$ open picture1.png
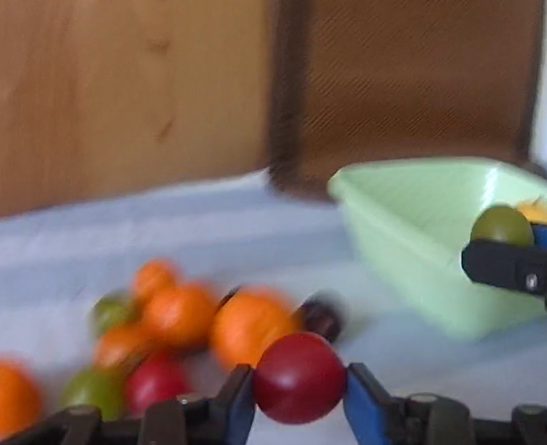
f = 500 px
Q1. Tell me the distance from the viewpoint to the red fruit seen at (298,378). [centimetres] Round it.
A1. 14 centimetres

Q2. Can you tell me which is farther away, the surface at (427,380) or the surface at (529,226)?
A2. the surface at (427,380)

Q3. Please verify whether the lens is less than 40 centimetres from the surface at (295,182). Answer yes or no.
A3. no

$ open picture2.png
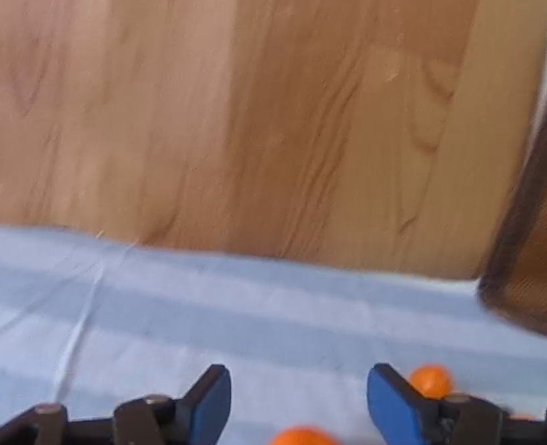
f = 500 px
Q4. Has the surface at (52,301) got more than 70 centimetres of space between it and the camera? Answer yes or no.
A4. no

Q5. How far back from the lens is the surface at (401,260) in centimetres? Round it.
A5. 50 centimetres

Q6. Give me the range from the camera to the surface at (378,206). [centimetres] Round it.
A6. 48 centimetres

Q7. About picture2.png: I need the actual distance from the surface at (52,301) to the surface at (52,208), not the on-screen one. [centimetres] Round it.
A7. 15 centimetres

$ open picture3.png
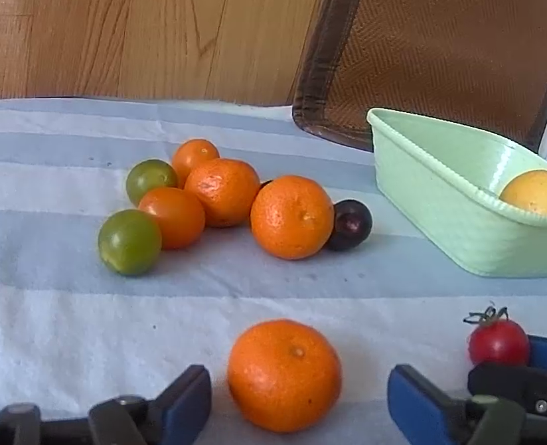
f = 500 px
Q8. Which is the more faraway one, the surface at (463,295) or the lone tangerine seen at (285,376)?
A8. the surface at (463,295)

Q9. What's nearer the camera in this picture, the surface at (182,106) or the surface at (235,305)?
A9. the surface at (235,305)

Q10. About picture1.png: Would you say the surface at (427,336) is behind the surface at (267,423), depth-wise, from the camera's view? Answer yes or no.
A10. yes

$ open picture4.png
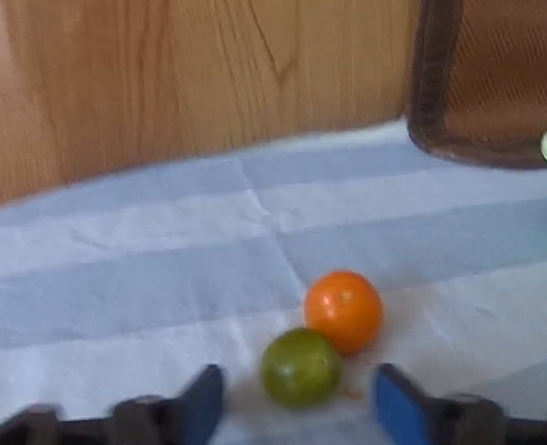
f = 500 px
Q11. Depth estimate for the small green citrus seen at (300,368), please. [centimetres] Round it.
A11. 15 centimetres

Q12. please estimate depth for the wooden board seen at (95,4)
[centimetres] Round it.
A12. 29 centimetres

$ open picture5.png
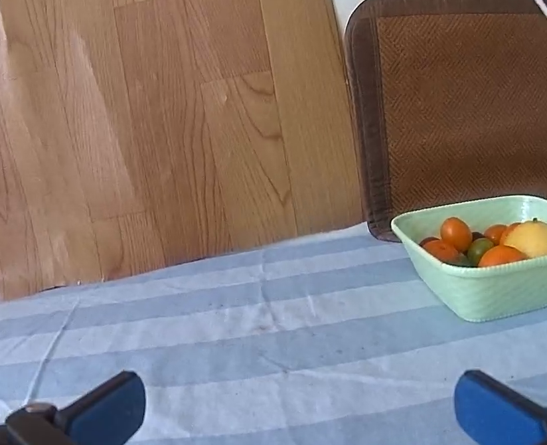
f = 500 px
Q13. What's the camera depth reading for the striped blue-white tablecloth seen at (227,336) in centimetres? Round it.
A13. 41 centimetres

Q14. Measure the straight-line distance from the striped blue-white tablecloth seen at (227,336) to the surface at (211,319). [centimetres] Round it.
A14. 5 centimetres

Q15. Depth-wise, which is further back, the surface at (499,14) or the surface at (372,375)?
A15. the surface at (499,14)

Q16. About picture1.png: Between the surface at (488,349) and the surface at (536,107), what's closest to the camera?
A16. the surface at (488,349)

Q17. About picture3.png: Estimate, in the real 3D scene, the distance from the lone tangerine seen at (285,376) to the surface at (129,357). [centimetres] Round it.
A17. 6 centimetres

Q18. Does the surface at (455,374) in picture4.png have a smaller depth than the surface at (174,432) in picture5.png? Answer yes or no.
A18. yes

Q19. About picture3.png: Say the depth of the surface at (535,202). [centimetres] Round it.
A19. 30 centimetres

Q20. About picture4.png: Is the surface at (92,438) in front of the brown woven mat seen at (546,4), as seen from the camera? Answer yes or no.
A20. yes

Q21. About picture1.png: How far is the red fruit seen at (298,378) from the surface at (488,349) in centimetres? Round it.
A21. 16 centimetres

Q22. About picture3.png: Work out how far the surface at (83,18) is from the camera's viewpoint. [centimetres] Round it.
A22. 40 centimetres

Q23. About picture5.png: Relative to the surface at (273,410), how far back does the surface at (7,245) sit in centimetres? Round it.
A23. 31 centimetres

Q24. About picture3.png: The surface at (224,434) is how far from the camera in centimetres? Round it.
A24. 15 centimetres

